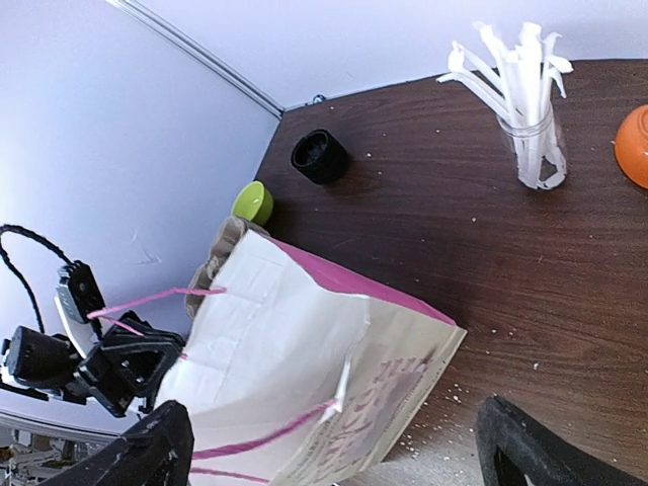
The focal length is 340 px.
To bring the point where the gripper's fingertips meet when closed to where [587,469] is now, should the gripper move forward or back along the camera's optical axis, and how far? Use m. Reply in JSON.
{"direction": "back", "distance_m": 0.045}

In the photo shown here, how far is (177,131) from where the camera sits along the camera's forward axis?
2.504 ft

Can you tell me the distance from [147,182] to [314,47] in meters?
0.49

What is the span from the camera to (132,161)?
693 millimetres

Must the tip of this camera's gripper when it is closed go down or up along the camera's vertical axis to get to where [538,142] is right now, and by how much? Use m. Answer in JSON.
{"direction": "up", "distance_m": 0.158}

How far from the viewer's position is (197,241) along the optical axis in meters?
0.84

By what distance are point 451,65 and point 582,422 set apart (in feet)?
1.23

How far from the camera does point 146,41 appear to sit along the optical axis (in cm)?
66.0

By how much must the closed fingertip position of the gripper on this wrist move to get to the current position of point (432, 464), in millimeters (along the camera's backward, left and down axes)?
(-247, -123, 214)

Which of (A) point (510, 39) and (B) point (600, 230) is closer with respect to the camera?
(B) point (600, 230)

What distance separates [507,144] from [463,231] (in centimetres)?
14.7

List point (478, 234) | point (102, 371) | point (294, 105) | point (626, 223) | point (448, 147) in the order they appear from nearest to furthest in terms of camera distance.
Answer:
point (102, 371) → point (626, 223) → point (478, 234) → point (448, 147) → point (294, 105)

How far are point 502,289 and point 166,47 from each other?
0.88 metres

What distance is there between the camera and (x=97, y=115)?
2.025 feet

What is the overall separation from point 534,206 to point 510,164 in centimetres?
7.4

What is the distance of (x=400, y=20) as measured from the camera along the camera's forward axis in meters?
0.49

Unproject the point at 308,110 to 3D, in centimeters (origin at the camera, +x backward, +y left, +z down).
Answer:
(-81.9, 5.1, -32.3)

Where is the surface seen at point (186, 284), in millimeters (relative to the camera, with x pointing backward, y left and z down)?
(-826, 363, 113)

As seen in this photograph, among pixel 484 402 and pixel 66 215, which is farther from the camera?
pixel 66 215

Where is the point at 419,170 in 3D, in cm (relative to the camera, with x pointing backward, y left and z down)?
(-52.4, -14.4, -11.0)

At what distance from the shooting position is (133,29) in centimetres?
63.0

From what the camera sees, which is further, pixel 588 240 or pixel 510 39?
pixel 510 39

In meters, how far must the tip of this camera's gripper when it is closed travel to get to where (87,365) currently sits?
0.27

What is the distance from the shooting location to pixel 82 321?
252 mm

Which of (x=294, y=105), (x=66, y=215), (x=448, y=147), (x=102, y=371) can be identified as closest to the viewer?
(x=102, y=371)

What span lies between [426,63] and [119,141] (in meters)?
0.68

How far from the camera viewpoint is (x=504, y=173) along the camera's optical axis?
424 millimetres
